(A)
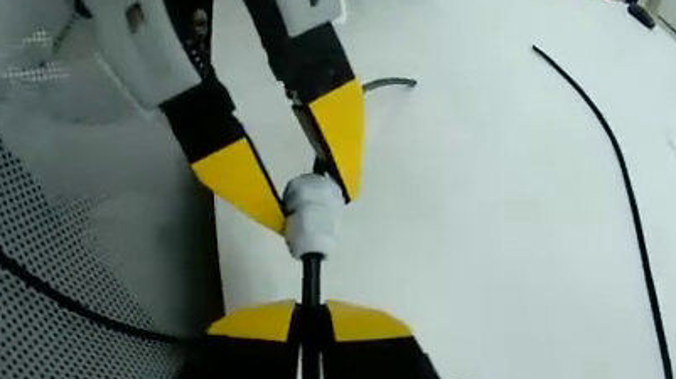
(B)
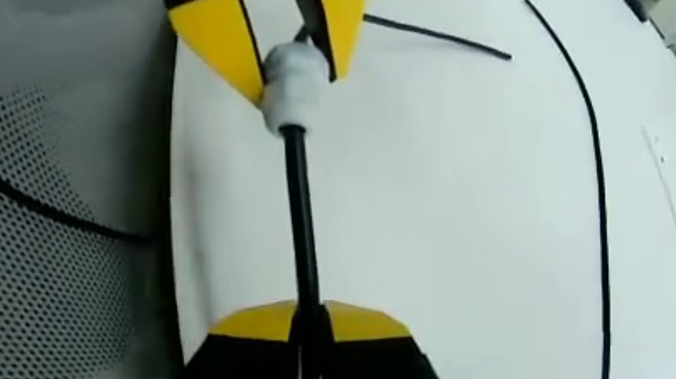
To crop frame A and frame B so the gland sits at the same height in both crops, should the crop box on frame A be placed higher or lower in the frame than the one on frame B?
Lower.
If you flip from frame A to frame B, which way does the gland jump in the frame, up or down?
Up.
